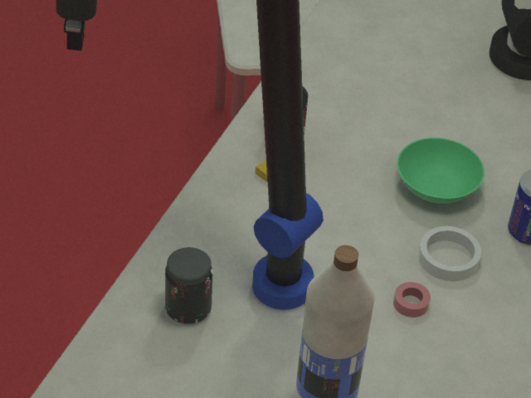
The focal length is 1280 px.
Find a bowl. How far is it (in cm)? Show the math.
Position in the image: (440, 169)
Edges: (398, 170), (484, 170)
Size in the image = 484 - 398 = 86 px
Physical size ~ 14.0 cm
Distance = focal length * physical size / size in the image = 1280 * 14.0 / 86 = 208.4 cm
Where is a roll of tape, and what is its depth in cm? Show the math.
Position in the image: (445, 269)
Edges: (420, 247), (478, 260)
Size in the image = sqrt((478 - 420)**2 + (260 - 247)**2) = 59 px
Physical size ~ 9.2 cm
Distance = focal length * physical size / size in the image = 1280 * 9.2 / 59 = 199.6 cm
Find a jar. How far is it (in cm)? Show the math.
Position in the image: (188, 285)
Edges: (189, 247), (189, 323)
Size in the image = 323 - 247 = 76 px
Physical size ~ 11.6 cm
Distance = focal length * physical size / size in the image = 1280 * 11.6 / 76 = 195.4 cm
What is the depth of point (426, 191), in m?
2.126
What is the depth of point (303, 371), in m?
1.735
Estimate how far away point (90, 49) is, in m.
3.599
